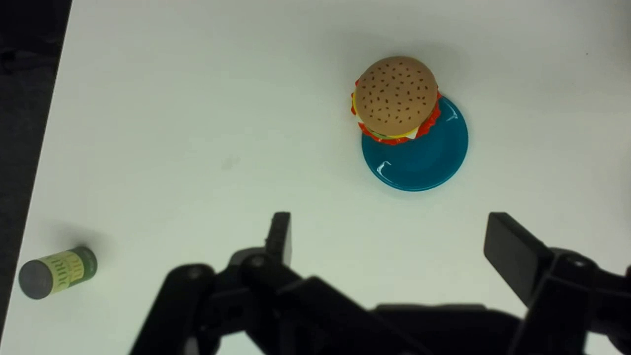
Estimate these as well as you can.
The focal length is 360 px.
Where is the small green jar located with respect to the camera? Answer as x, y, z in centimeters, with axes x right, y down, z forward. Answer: [-28.4, 10.4, 40.0]
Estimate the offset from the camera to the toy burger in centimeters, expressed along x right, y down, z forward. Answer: [6.4, -6.6, 29.0]
